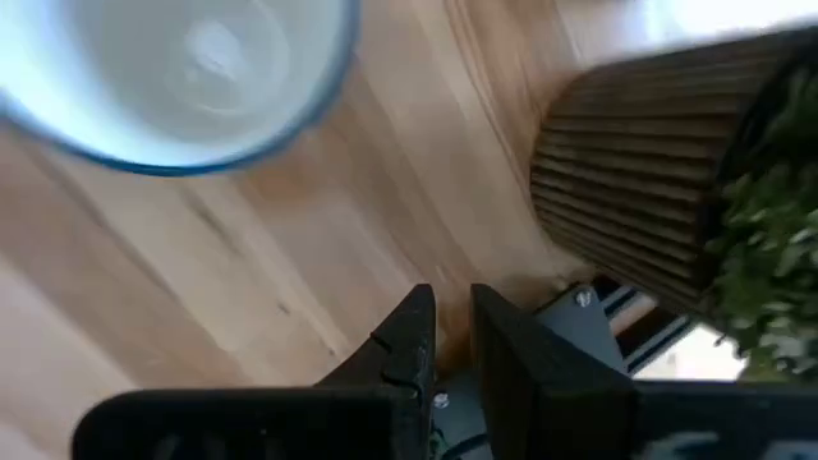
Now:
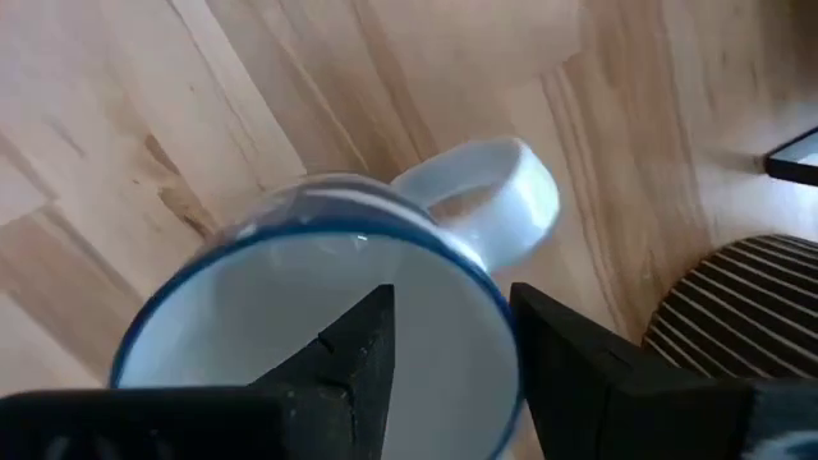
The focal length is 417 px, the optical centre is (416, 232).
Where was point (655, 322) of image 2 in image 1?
[537, 142]
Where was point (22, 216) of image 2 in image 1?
out of view
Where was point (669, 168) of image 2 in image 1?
out of view
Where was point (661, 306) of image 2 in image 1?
[541, 126]
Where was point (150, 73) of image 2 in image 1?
out of view
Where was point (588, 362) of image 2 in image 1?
on the gripper
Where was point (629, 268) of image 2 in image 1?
[505, 86]
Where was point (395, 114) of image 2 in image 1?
out of view
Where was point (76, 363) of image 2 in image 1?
out of view
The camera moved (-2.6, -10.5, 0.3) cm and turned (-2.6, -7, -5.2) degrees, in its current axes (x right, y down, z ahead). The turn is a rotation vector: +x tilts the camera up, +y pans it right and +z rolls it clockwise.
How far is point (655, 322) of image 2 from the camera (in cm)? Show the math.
In image 1: (537, 142)
Lens distortion: small
Corrected for the turn = (537, 142) rotated by (2.6, 7, 5.2) degrees = (605, 132)
Parallax in y = 132 − 322 = -190 px
Pixels from centre = 132 − 232 = -100 px
Depth = (focal length × move down − pixels from centre × move ahead) / parallax = (417 × (-10.5) − (-100) × 0.3) / (-190) = (-4378.5 − (-30)) / (-190) = -4348.5 / (-190) = 22.9 cm
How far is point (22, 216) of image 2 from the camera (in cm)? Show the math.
In image 1: out of view, so can't triangulate
Depth by eye ≈ 16.1 cm
